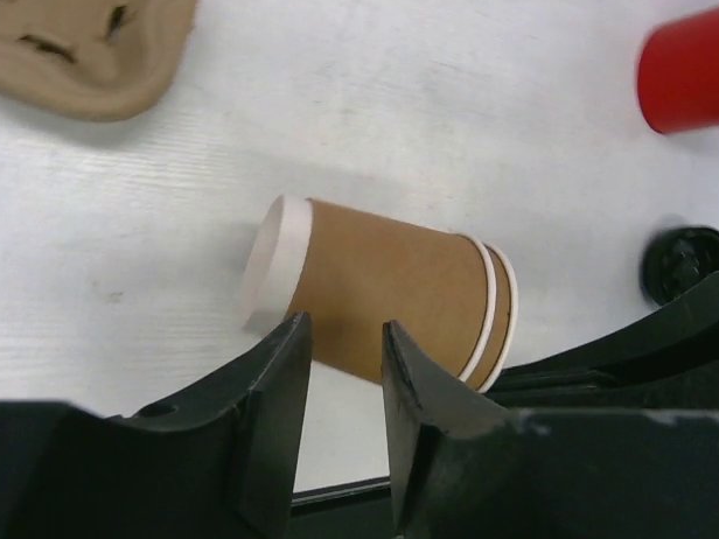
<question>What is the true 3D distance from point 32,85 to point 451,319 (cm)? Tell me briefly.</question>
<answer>Best guess: 18.9 centimeters.</answer>
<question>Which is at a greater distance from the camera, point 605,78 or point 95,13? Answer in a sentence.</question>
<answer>Point 605,78 is more distant.</answer>
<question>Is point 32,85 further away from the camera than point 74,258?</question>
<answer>No</answer>
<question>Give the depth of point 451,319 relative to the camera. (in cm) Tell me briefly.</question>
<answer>Looks like 18.7 centimeters.</answer>
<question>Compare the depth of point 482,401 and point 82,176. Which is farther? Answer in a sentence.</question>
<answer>I'd go with point 82,176.</answer>
